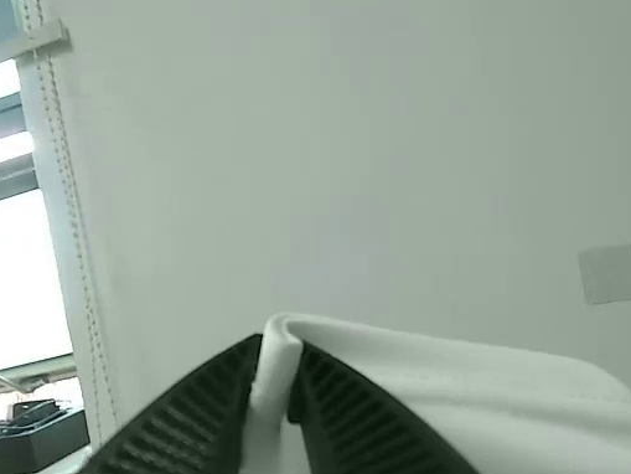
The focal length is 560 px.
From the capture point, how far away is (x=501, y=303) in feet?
2.043

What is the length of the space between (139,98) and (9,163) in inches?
20.13

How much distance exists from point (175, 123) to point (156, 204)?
0.350 feet

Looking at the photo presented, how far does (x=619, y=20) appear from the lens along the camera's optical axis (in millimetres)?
620

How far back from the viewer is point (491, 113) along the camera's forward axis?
2.098ft

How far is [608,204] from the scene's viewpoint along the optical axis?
60.7cm

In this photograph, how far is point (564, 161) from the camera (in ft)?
2.034

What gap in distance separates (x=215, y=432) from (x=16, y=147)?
116.8cm

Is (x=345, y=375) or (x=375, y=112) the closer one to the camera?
(x=345, y=375)

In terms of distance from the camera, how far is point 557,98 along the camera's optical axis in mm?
626

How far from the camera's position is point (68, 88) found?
0.766m

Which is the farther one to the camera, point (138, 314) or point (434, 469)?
point (138, 314)

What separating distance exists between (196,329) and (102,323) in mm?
136

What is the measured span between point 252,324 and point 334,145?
0.791ft

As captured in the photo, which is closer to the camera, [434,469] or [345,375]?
[434,469]

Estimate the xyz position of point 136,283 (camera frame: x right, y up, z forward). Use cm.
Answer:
(-23.5, -6.1, 73.2)

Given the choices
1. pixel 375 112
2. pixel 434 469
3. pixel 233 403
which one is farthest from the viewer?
pixel 375 112

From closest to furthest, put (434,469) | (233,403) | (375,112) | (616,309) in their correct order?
(434,469)
(233,403)
(616,309)
(375,112)

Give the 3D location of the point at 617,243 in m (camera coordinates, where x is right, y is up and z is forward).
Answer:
(0.321, -0.007, 0.601)

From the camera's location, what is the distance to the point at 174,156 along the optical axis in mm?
727

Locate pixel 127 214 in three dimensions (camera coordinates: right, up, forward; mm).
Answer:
(-249, 30, 739)

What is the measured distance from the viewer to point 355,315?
0.662 metres

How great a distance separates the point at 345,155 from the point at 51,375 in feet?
2.362
